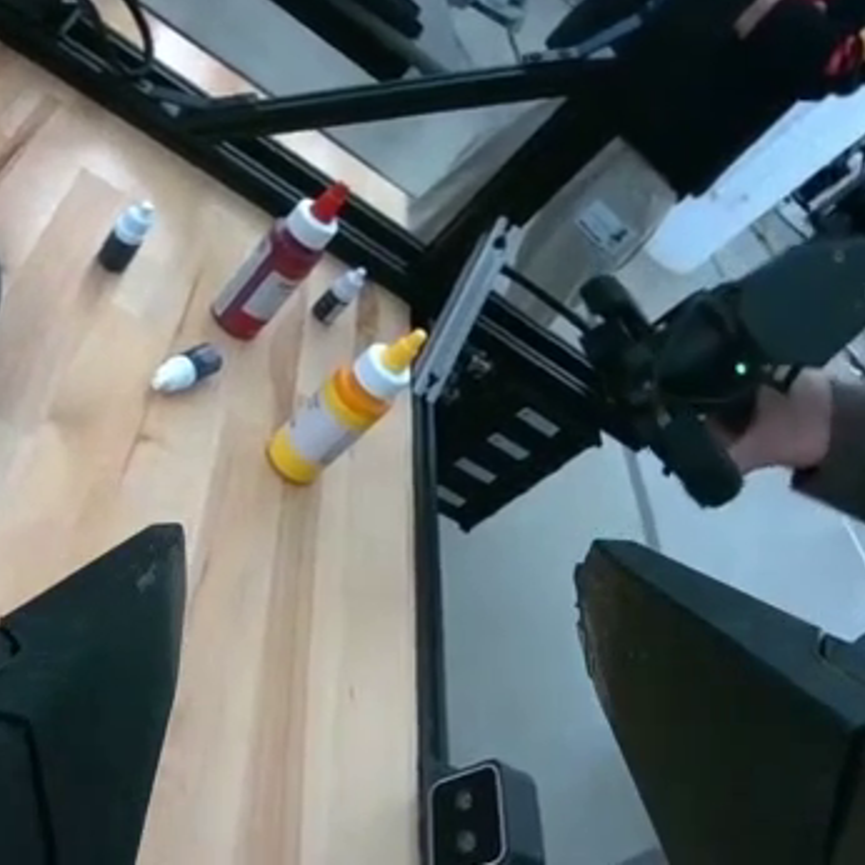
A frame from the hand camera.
Query: How much lateral travel brings the tool tip in line with the red bottle seen at (291, 248)?
A: right 2.6 centimetres
B: left 2.6 centimetres
Result: B: left 2.6 centimetres
Query: Distance of the red bottle seen at (291, 248) from the lens?
A: 87.4 centimetres
B: 46.9 centimetres
Result: B: 46.9 centimetres
Query: What distance is the yellow bottle seen at (363, 388) from the robot's fingertips?
A: 31.4 centimetres
B: 12.4 centimetres
C: 19.8 centimetres
Result: A: 31.4 centimetres
